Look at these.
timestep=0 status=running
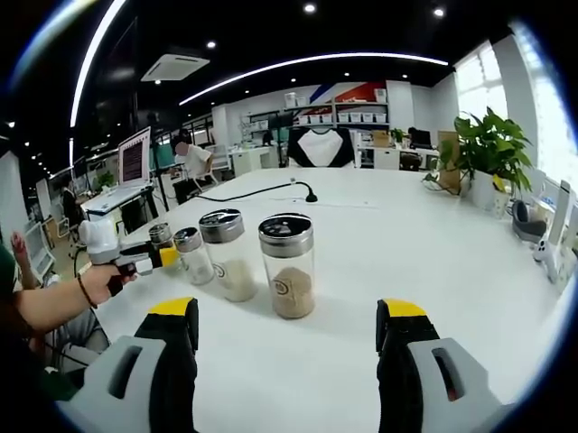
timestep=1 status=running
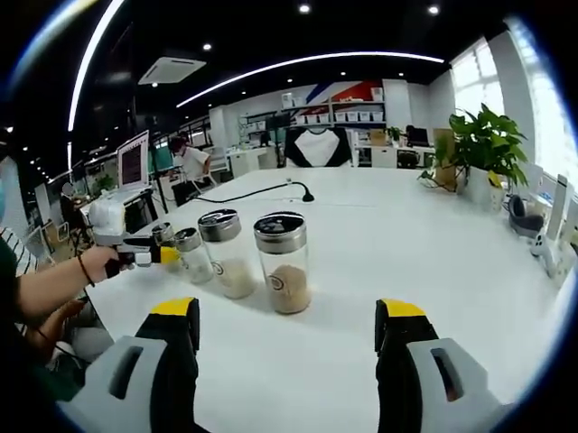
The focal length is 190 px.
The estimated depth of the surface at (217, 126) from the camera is 5.40 m.
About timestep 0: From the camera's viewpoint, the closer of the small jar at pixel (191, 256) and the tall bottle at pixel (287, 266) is the tall bottle.
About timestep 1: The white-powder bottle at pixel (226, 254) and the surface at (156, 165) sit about 1.88 m from each other.
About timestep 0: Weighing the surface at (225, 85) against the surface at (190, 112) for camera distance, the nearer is the surface at (225, 85).
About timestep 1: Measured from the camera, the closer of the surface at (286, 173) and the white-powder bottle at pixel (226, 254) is the white-powder bottle at pixel (226, 254).
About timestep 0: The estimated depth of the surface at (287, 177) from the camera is 0.93 m.
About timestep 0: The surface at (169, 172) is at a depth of 2.03 m.
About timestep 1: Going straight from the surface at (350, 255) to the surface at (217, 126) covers 6.35 m.
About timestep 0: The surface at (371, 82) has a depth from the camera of 3.75 m.
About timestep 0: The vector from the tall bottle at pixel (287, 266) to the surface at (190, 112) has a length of 6.76 m.
